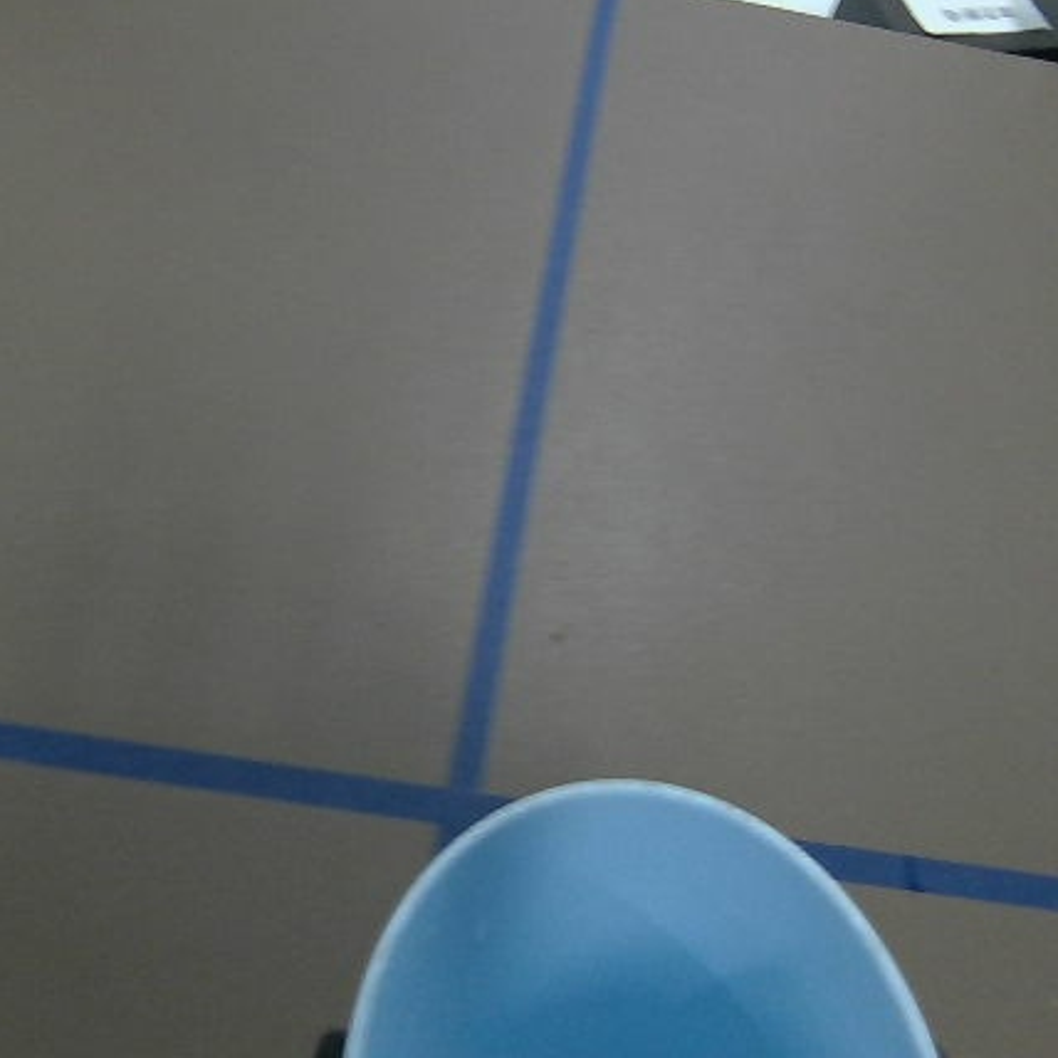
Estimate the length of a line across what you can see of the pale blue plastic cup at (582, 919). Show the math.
Physical size ≈ 6.5 cm
Opposite edges: (391, 919), (866, 919)
Size in pixels = 866 − 391 = 475 px
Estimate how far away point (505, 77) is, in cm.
48.9
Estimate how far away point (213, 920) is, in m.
0.299
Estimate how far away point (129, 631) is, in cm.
33.7
